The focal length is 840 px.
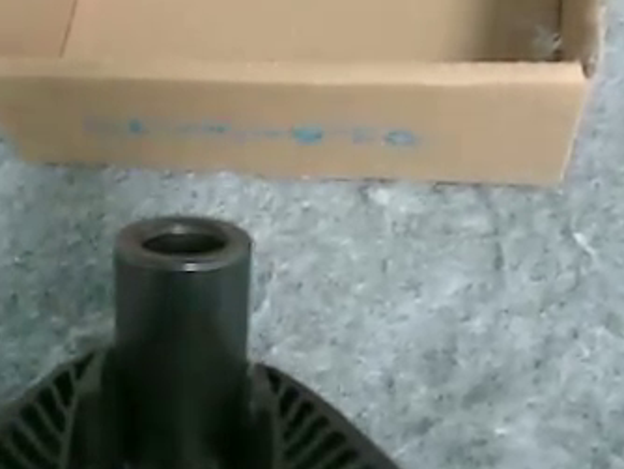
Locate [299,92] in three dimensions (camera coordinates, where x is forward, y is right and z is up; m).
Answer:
(0.187, -0.003, 0.032)

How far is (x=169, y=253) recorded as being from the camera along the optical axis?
12.7 centimetres

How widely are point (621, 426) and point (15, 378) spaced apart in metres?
0.15

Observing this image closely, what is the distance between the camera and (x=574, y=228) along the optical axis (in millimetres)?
215

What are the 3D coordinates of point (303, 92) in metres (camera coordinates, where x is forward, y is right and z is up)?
(0.187, -0.002, 0.032)

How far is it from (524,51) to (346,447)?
15.6 cm

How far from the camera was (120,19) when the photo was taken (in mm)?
260

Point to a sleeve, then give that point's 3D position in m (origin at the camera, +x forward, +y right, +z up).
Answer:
[185, 298], at (0.116, -0.017, -0.009)

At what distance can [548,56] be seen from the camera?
0.23 meters

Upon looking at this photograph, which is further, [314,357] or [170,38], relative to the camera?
[170,38]

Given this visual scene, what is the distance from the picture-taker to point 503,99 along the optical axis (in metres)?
0.18

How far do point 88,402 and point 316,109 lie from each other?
10.1cm

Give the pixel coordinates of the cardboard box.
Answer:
[277,129]

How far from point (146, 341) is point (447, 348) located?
0.350 feet

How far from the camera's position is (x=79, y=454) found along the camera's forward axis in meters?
0.11

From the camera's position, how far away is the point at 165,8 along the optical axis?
0.26 meters

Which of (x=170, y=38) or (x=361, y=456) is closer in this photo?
(x=361, y=456)

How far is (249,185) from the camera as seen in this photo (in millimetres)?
234

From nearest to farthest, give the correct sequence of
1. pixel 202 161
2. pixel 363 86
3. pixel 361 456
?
pixel 361 456 < pixel 363 86 < pixel 202 161
